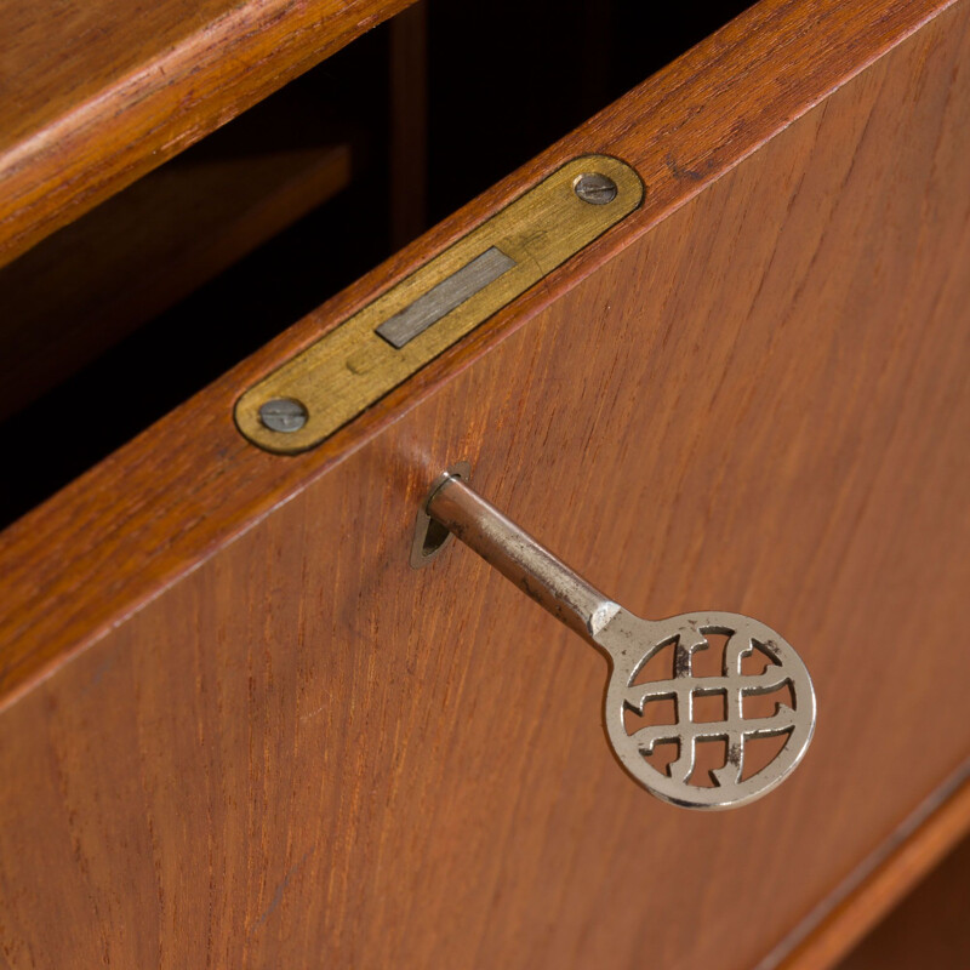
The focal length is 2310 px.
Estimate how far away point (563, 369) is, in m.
0.321
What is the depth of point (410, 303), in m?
0.307
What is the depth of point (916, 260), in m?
0.389
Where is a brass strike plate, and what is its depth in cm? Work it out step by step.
Pixel: (435, 304)
Endpoints: (250, 439), (628, 166)
Size in pixels = sqrt((628 - 250)^2 + (439 - 166)^2) = 466 px
Actual size: about 6.2 cm
Depth = focal length * actual size / size in pixels = 2310 * 6.2 / 466 = 30.7 cm
